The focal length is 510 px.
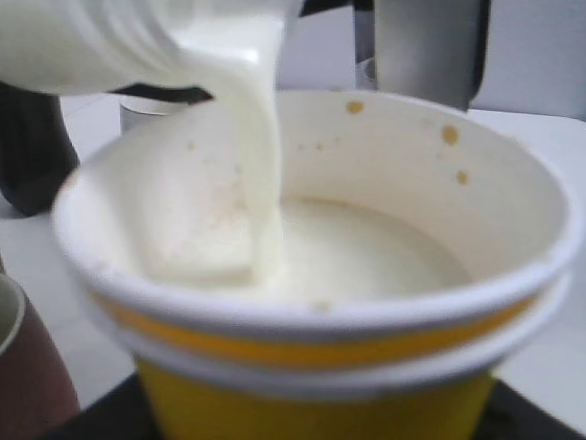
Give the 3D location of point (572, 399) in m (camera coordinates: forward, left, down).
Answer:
(0.262, -0.141, 0.090)

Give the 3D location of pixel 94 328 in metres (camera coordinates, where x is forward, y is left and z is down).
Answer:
(0.296, 0.112, 0.061)

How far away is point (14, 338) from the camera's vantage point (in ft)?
0.563

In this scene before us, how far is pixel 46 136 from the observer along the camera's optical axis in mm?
392

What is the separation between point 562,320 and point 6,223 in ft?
1.288

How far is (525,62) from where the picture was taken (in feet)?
1.871

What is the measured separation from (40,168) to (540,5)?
20.05 inches

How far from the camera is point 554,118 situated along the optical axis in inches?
23.22

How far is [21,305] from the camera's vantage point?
0.185 metres

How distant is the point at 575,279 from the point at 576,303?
0.088 feet

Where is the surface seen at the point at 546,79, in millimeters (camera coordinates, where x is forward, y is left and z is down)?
(572, -284, -157)

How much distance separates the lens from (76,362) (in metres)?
0.276

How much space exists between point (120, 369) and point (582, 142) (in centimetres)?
49.6

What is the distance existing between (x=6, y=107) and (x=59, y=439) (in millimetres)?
360

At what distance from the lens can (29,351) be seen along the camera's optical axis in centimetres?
17.9

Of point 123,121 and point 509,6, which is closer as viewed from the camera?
point 123,121

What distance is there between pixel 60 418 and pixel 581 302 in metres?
0.297

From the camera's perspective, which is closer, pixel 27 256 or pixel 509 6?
pixel 27 256

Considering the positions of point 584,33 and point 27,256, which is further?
point 584,33

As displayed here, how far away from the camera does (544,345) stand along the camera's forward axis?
29.4cm

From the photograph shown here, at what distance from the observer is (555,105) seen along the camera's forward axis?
58.4cm
